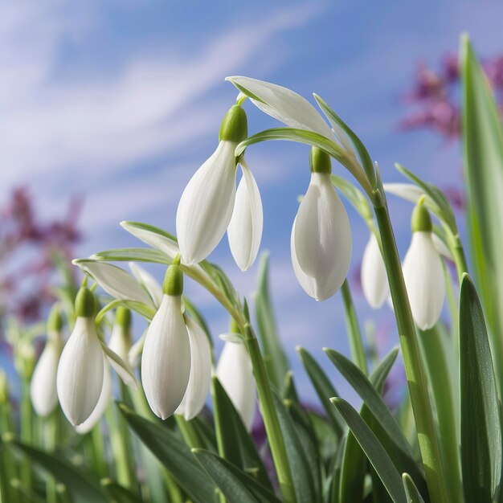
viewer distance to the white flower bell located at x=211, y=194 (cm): 18.7
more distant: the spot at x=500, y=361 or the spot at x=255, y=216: spot at x=500, y=361
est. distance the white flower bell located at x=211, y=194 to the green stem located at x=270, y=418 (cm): 5.2
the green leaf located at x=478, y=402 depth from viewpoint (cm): 21.0
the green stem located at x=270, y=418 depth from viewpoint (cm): 21.3
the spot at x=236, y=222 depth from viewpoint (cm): 20.7
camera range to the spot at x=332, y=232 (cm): 18.9
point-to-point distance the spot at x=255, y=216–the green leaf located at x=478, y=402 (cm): 5.8
